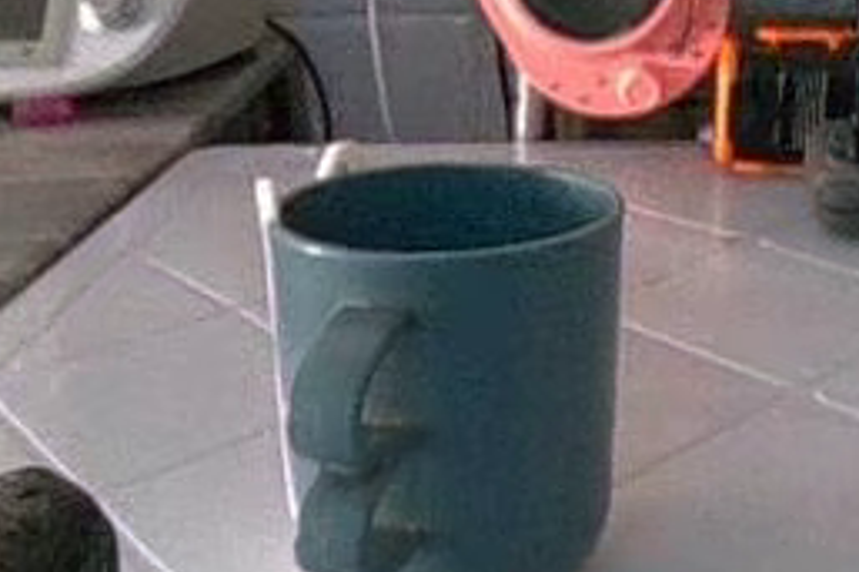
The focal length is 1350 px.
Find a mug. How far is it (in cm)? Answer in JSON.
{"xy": [439, 389], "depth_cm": 26.4}
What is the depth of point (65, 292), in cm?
54.0
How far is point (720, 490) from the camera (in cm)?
36.4
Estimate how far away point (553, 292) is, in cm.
26.2
